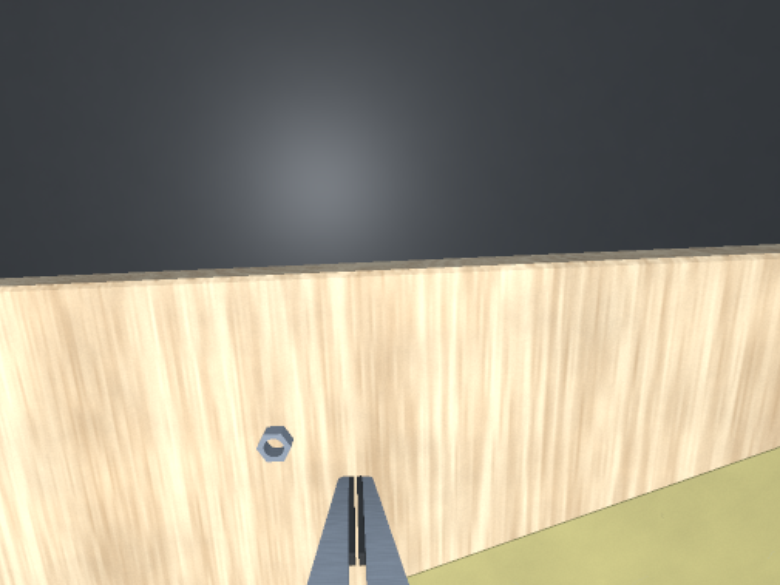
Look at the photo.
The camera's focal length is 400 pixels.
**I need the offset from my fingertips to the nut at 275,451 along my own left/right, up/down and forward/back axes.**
Left by 3.4 centimetres / up by 1.2 centimetres / forward by 0.4 centimetres.

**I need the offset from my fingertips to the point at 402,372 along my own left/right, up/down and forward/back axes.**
Right by 1.9 centimetres / up by 4.7 centimetres / forward by 0.6 centimetres.

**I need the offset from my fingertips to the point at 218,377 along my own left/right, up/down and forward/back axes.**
Left by 5.8 centimetres / up by 4.4 centimetres / forward by 0.8 centimetres.

